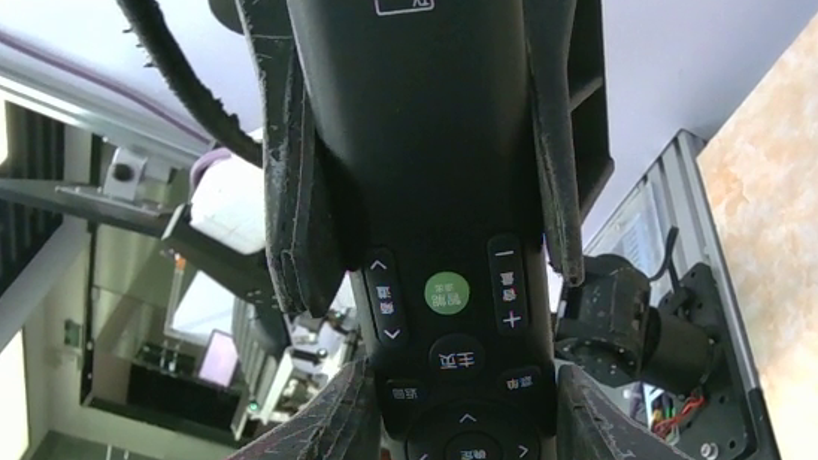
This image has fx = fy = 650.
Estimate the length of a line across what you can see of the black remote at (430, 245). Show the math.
Real size ≈ 3.8 cm
Endpoints: (347, 253), (540, 235)
Size in pixels = √((540 − 347)² + (253 − 235)²) = 194 px
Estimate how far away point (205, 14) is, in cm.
67.8
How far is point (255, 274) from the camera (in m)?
0.506
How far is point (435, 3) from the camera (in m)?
0.106
